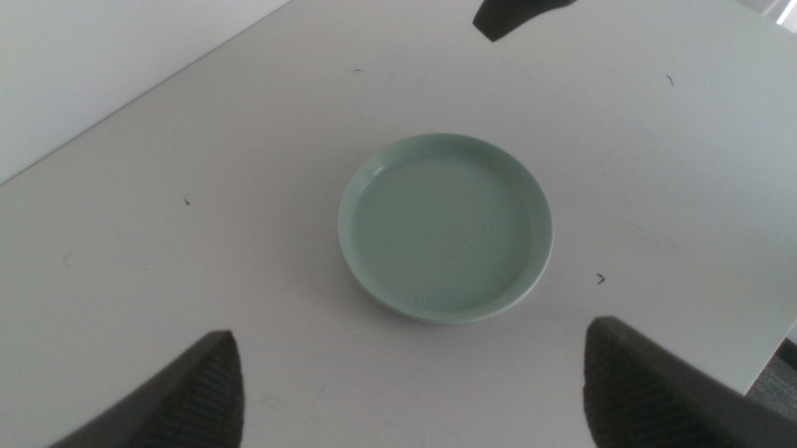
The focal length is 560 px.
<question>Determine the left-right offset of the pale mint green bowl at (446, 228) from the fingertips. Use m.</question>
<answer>Right by 0.042 meters</answer>
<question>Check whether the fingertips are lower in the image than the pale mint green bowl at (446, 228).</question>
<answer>Yes</answer>
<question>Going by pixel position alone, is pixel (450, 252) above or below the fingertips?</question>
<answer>Above</answer>
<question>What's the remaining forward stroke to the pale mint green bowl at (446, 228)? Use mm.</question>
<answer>Around 389 millimeters</answer>
